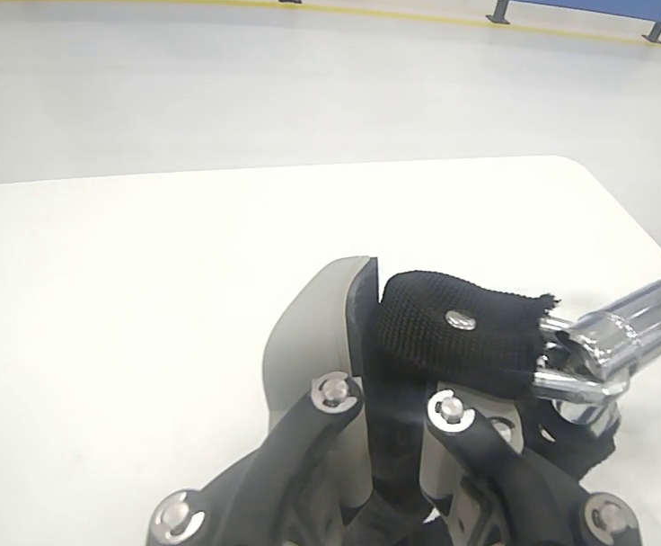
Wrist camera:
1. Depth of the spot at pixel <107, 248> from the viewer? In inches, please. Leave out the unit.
19.2
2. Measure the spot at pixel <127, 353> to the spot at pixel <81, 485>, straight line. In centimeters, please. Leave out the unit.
11.6
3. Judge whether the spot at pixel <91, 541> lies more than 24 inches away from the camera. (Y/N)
N
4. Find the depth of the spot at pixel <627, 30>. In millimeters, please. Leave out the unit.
3164
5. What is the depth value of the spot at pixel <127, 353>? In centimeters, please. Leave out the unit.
40.5
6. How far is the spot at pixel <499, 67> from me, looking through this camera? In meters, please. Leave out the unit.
2.576
